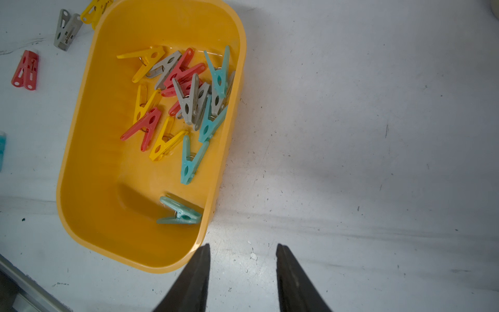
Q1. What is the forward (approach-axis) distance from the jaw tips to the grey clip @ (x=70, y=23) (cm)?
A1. Still 26 centimetres.

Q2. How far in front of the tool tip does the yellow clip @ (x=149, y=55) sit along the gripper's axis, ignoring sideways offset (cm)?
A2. About 19 centimetres along the axis.

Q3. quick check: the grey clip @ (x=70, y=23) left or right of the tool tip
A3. For the grey clip @ (x=70, y=23), it's left.

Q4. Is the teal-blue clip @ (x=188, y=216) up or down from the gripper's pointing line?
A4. Move down.

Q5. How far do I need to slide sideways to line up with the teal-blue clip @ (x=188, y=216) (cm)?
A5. Around 7 centimetres left.

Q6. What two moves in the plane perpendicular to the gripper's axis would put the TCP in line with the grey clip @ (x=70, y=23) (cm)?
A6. Move the gripper 27 centimetres left and 14 centimetres up.

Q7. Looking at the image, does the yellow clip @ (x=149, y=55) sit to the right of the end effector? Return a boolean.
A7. False

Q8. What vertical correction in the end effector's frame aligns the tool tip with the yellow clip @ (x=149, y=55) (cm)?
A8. Shift 10 centimetres up.

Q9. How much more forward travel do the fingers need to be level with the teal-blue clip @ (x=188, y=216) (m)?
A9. 0.10 metres more.

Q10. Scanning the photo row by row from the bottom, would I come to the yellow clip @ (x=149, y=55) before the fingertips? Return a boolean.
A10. False.

